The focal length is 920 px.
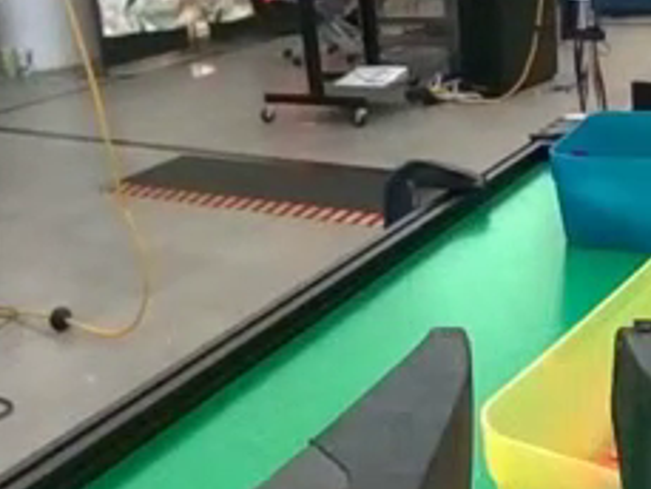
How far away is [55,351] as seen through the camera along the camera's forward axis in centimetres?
257.4

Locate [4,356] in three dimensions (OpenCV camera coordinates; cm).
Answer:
(-83.2, 29.3, 258.5)

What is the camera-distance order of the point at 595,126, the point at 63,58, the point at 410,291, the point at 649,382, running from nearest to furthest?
the point at 649,382, the point at 410,291, the point at 595,126, the point at 63,58

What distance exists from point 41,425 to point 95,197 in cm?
172.6

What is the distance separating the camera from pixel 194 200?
3.642 m

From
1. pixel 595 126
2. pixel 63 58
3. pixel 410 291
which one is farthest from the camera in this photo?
pixel 63 58

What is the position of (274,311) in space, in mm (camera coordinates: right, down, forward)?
(-28, 39, 553)

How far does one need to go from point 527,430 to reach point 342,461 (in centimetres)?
28.0

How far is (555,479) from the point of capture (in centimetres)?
29.8

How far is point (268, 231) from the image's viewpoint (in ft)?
10.602

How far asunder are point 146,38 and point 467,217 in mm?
5190

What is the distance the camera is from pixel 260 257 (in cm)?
301.4

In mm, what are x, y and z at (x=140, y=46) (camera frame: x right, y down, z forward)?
(-1073, -1177, 5630)

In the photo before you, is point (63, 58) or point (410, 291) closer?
point (410, 291)

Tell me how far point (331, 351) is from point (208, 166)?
3560 mm

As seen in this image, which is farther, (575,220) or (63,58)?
(63,58)

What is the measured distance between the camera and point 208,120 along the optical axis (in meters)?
4.770

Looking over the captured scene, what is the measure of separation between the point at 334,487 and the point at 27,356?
262.5 cm

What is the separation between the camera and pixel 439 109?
4.442 m

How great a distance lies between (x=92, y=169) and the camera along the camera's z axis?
13.679 ft

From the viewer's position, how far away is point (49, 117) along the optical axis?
5.014 m

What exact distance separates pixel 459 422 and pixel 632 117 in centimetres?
65.1
